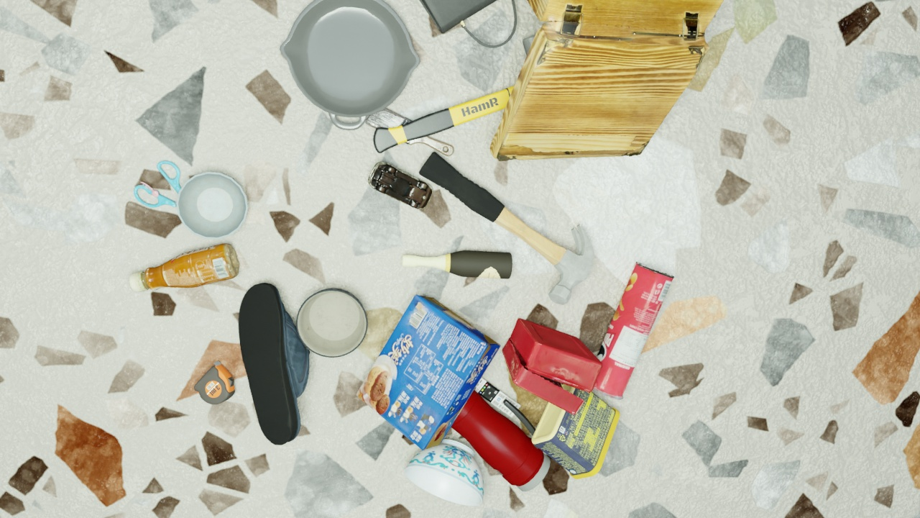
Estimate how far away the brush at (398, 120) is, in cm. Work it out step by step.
Edge pixels: (372, 114), (453, 153)
True size across the view: about 14.8 cm
Size in pixels = sqrt((453 - 372)^2 + (153 - 114)^2) = 90 px
Focal length: about 660 px
Distance from the camera = focal length * true size / size in pixels = 660 * 14.8 / 90 = 108.5 cm
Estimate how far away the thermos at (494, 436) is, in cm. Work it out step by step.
Edge pixels: (462, 408), (542, 479)
True size across the view: about 18.9 cm
Size in pixels = sqrt((542 - 462)^2 + (479 - 408)^2) = 107 px
Distance from the camera = focal length * true size / size in pixels = 660 * 18.9 / 107 = 116.6 cm
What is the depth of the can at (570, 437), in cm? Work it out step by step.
Edge pixels: (594, 392), (560, 465)
True size across the view: about 13.9 cm
Size in pixels = sqrt((594 - 560)^2 + (465 - 392)^2) = 81 px
Distance from the camera = focal length * true size / size in pixels = 660 * 13.9 / 81 = 113.3 cm
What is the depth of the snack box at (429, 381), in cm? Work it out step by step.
Edge pixels: (461, 317), (393, 427)
True size across the view: about 21.4 cm
Size in pixels = sqrt((461 - 393)^2 + (427 - 317)^2) = 129 px
Distance from the camera = focal length * true size / size in pixels = 660 * 21.4 / 129 = 109.5 cm
